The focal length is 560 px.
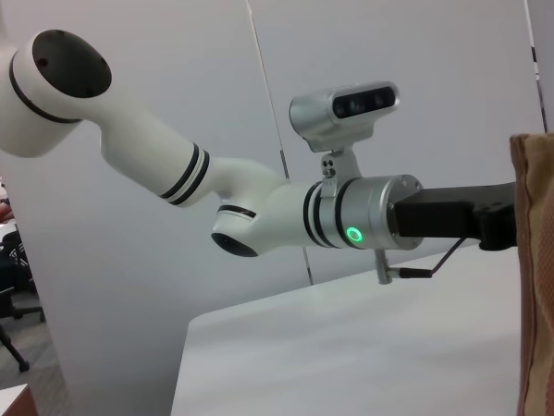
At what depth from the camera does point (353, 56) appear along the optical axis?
846 millimetres

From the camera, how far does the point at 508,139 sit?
88.5 cm

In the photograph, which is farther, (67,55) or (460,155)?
(460,155)

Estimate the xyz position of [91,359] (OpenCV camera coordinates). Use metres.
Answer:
(-0.278, 0.227, 0.852)

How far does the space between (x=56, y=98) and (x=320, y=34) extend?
1.581 ft

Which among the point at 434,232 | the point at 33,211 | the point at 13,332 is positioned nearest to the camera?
the point at 434,232

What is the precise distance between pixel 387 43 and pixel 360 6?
0.222 ft

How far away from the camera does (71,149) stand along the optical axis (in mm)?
811

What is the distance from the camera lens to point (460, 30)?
2.813 ft

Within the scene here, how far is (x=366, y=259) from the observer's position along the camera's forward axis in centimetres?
88.2

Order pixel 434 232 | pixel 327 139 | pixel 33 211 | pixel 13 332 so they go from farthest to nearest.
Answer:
pixel 13 332 > pixel 33 211 > pixel 327 139 > pixel 434 232

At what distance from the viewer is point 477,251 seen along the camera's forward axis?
0.836 meters

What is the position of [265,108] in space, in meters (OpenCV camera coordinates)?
(-0.017, -0.150, 0.842)

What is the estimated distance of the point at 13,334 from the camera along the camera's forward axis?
127.65 inches

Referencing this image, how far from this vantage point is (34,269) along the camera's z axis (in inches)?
32.70

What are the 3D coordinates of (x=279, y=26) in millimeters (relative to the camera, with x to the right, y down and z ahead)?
(4, -269, 829)

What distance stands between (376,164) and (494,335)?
0.373m

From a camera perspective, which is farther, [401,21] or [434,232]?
[401,21]

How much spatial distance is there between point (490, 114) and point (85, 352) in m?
0.720

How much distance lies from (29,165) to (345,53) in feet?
1.601

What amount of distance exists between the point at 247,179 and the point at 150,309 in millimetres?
386

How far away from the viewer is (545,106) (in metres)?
0.881

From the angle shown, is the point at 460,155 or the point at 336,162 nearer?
the point at 336,162
